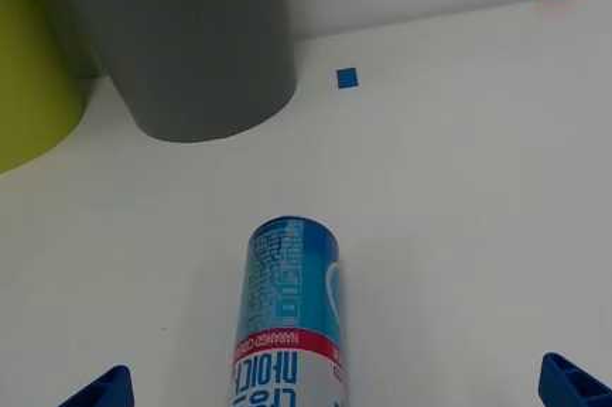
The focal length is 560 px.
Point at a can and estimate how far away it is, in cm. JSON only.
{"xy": [289, 356], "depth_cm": 23.9}
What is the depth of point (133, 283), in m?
0.36
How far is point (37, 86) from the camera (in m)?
0.47
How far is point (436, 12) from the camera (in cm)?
60.7
